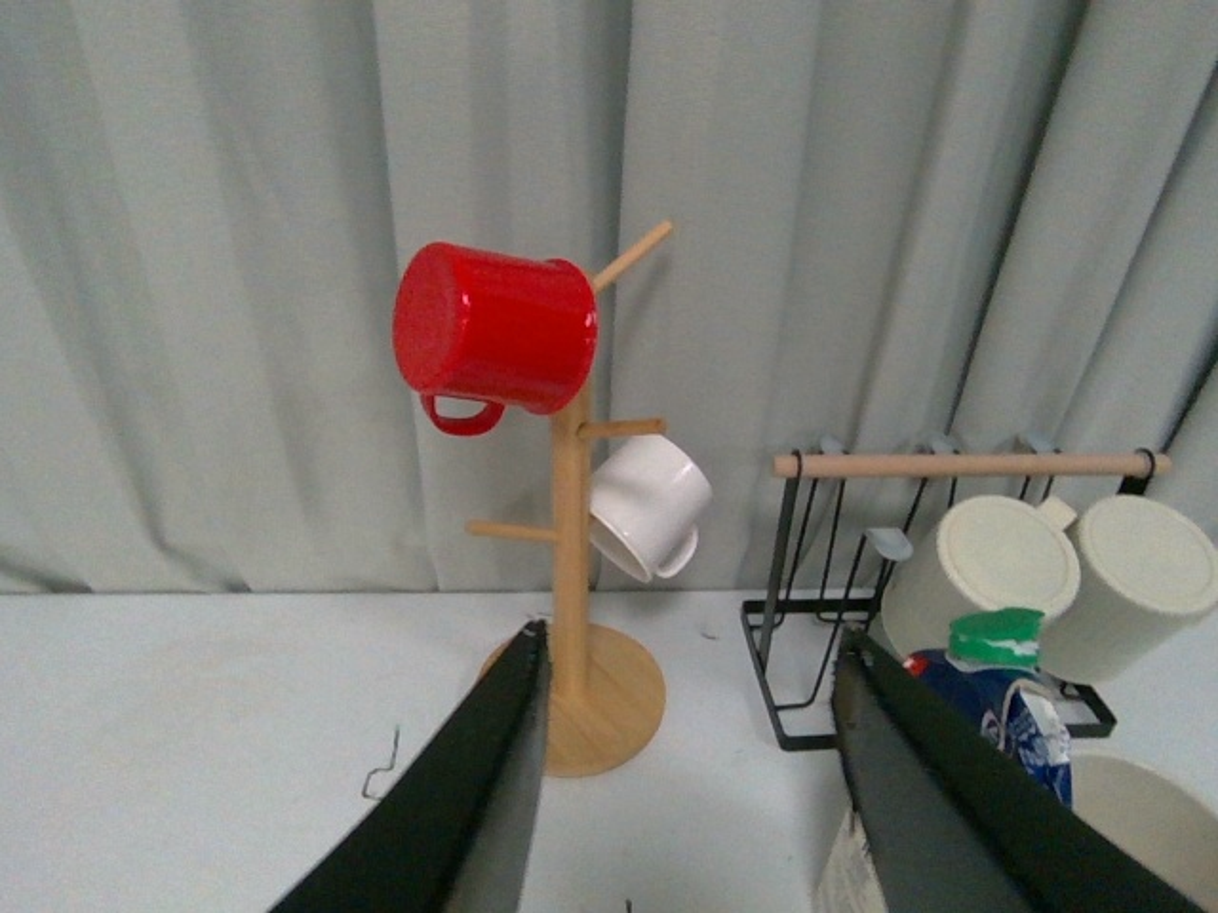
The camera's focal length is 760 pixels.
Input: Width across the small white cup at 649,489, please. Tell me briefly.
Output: The small white cup at 649,489 measures 80 mm across.
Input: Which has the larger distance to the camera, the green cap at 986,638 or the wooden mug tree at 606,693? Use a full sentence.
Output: Between the green cap at 986,638 and the wooden mug tree at 606,693, the one lying at greater depth is the wooden mug tree.
